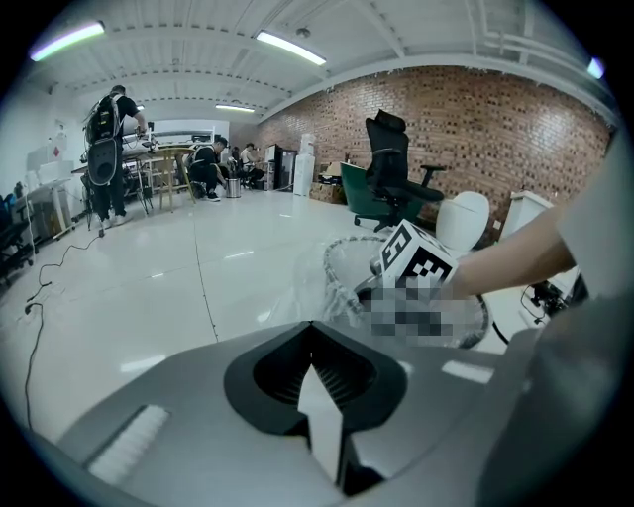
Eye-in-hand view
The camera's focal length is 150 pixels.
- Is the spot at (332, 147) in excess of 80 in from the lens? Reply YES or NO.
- YES.
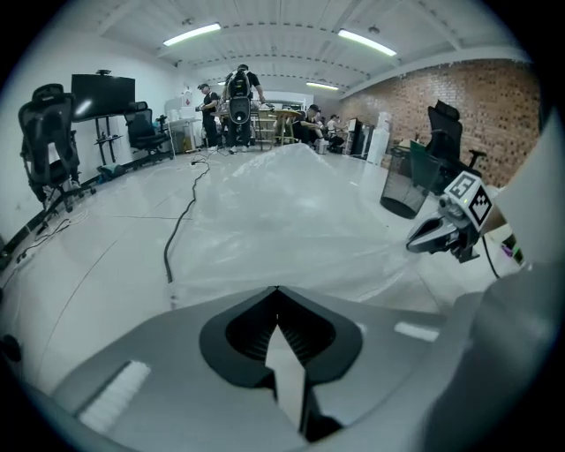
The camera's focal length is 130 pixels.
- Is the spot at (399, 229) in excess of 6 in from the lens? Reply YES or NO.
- YES.
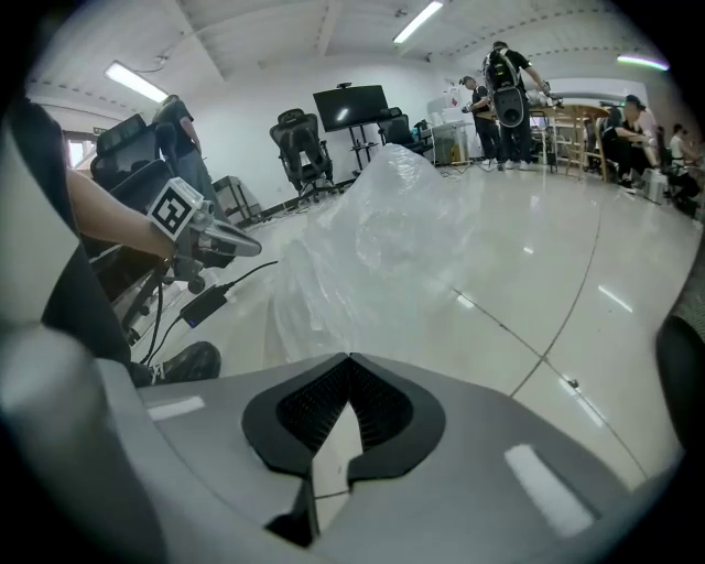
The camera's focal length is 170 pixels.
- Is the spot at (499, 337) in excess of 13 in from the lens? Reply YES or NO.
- NO.
